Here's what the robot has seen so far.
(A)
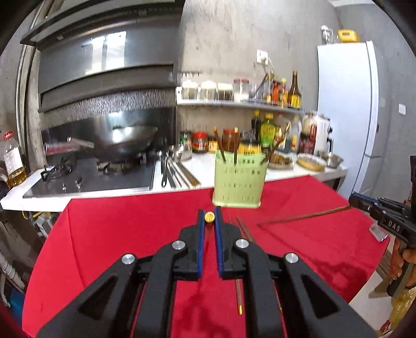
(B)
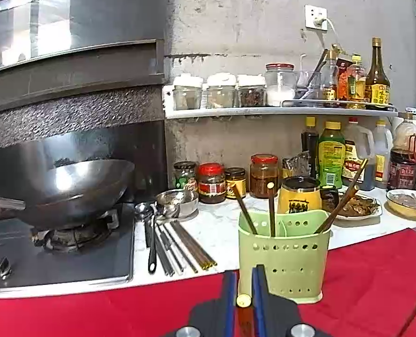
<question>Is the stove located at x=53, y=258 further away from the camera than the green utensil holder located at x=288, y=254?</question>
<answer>Yes</answer>
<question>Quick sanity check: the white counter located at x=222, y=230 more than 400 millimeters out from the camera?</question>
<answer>Yes</answer>
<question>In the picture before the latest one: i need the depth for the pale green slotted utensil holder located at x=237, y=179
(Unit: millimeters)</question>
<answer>About 406 millimeters</answer>
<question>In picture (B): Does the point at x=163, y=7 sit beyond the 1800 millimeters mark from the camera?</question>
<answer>No</answer>
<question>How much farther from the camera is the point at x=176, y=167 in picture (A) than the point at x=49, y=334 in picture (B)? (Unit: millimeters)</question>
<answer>341 millimeters</answer>
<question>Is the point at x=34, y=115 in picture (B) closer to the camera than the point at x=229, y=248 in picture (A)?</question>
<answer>No</answer>
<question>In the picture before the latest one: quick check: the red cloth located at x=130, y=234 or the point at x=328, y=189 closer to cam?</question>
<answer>The red cloth located at x=130, y=234</answer>
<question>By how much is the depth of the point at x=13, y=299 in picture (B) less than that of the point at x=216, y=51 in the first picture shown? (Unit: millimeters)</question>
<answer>268 millimeters</answer>
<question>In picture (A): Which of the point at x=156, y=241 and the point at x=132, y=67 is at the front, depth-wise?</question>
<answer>The point at x=156, y=241</answer>
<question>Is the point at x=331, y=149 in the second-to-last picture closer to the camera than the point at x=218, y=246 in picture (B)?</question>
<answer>No</answer>
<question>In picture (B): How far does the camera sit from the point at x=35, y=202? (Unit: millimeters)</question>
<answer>About 673 millimeters</answer>
